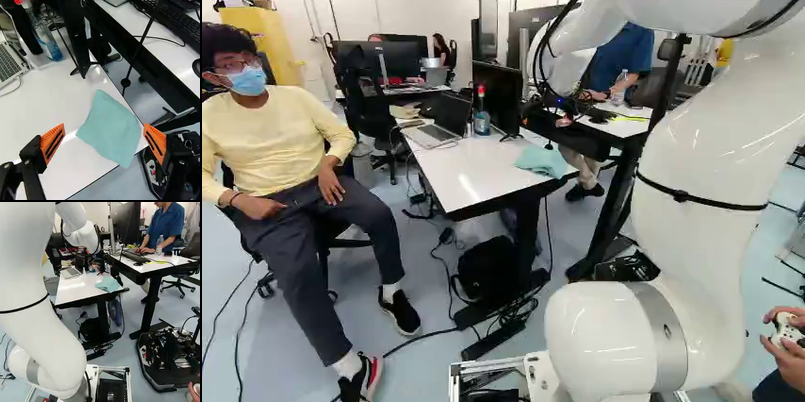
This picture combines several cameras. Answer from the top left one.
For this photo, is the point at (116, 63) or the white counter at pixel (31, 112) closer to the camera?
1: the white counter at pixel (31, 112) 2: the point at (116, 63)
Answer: 1
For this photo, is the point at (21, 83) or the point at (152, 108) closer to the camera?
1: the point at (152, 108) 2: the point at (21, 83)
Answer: 2
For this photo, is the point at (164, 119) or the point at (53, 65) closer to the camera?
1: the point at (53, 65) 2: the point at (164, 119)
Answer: 1
